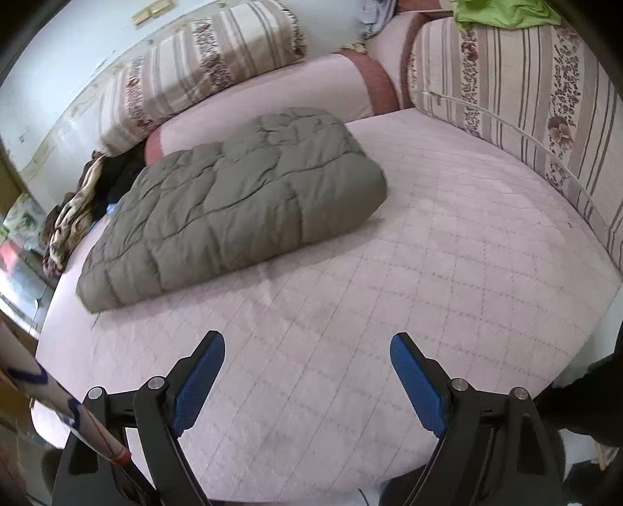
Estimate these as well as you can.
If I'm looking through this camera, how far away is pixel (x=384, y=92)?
About 0.551 m from the camera.
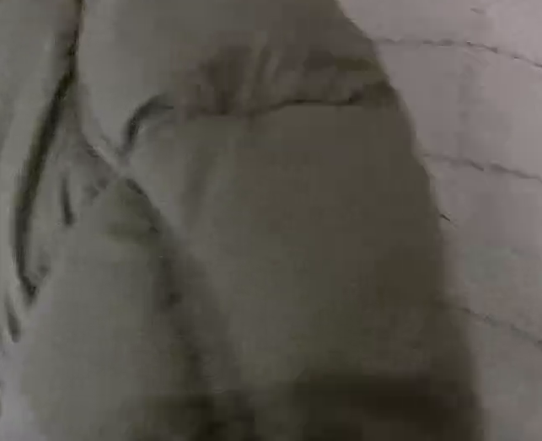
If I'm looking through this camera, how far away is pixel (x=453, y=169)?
About 0.137 m from the camera.
